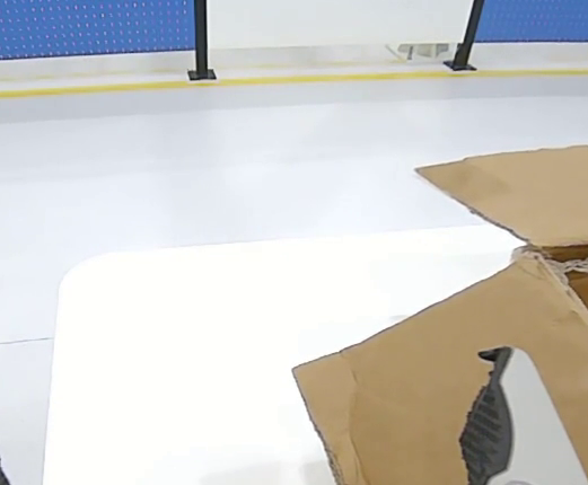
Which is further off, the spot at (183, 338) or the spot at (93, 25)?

spot at (93, 25)

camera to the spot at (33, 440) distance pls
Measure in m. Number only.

1.08

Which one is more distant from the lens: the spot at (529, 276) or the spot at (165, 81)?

spot at (165, 81)

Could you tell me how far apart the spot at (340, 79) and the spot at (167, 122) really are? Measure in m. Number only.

1.01

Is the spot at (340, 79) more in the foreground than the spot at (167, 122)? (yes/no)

No

